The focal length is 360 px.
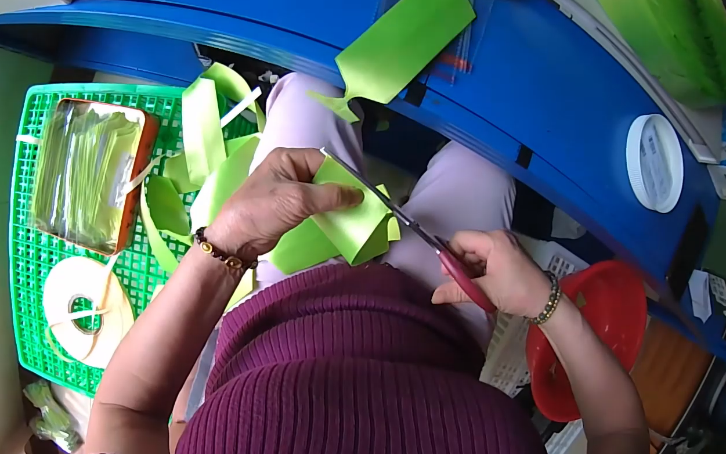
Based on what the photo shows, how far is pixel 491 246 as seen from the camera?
30.5 centimetres

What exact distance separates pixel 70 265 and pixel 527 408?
995 millimetres

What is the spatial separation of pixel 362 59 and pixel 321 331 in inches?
9.71

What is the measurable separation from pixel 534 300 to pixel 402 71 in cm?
23.5

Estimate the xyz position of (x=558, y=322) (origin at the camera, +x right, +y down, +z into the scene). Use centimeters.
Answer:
(17.9, 7.7, 27.9)

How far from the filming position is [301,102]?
41.1 centimetres

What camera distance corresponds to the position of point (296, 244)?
1.331ft

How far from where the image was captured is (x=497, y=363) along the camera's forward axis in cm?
65.7

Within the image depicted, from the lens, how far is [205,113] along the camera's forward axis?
19.62 inches

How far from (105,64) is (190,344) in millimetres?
870

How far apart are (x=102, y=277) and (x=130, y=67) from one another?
55.5 cm

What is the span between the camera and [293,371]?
0.639 ft

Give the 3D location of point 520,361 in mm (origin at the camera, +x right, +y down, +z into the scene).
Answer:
(344, 267, 666)

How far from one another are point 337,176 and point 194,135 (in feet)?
1.13

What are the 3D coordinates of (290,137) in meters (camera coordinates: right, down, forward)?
(-0.082, -0.107, 0.409)

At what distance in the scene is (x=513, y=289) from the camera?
0.937ft

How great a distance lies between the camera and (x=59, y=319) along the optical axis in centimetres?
50.0

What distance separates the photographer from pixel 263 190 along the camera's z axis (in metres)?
0.24
